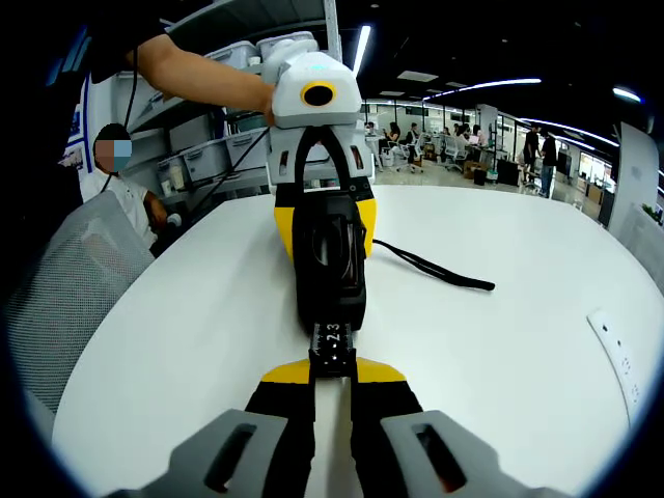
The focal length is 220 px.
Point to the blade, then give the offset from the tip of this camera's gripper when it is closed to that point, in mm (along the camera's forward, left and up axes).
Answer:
(333,346), offset (-3, 5, 9)

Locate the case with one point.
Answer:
(330, 254)

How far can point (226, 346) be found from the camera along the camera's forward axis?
0.472ft

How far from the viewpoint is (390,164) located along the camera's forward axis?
4.137 m

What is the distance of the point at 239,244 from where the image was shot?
0.944 feet

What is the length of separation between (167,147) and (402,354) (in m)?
2.041

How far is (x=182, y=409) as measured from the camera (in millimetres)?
93

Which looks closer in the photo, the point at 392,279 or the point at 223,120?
the point at 392,279

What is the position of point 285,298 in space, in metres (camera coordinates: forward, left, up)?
(0.189, 0.044, -0.037)

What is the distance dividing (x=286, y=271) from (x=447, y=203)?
1.046 ft

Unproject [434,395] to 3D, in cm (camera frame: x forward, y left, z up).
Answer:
(10.2, -5.9, -8.3)

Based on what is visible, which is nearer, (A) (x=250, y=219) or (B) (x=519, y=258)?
(B) (x=519, y=258)

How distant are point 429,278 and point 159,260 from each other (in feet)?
1.256

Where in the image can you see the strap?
[433, 271]

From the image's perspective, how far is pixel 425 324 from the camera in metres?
0.150

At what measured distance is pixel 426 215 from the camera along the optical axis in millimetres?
325

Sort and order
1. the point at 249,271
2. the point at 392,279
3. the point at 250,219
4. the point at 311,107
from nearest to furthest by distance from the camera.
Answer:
the point at 311,107 < the point at 392,279 < the point at 249,271 < the point at 250,219

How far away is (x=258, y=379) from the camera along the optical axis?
121 mm

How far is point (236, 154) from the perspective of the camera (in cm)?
110.0

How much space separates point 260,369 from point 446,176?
448.4 cm
